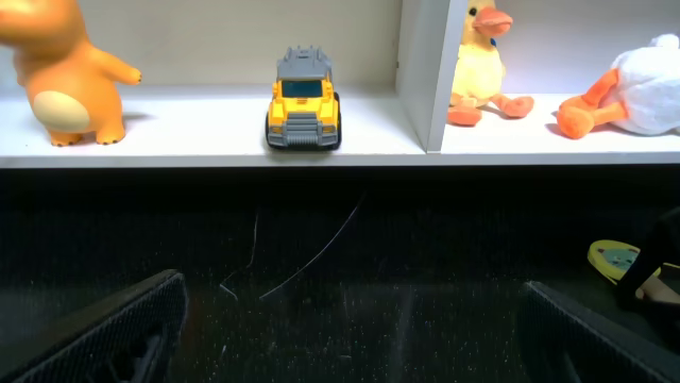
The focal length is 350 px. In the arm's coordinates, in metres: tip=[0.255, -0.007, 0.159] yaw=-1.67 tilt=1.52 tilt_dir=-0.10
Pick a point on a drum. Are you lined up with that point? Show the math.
Drum: at (614, 256)
Spot straight below the gripper: below the picture
Error right in the picture ≈ 0.237 m
Error up in the picture ≈ 0.182 m
Picture right, in the arm's axes = (cos(yaw), sin(yaw)) = (cos(-1.67), sin(-1.67)) = (-0.099, -0.995)
Picture up, in the arm's axes = (-sin(yaw), cos(yaw)) = (0.995, -0.099)
Move = error right · picture right + error up · picture up = 0.237 · (-0.099, -0.995) + 0.182 · (0.995, -0.099) = (0.158, -0.254) m
Goal = tip + move = (0.255, -0.007) + (0.158, -0.254) = (0.413, -0.261) m
Distance to move = √(0.158² + (-0.254)²) = 0.299 m
Lined up (within 0.02 m)? 0.299 ≥ 0.02, so no
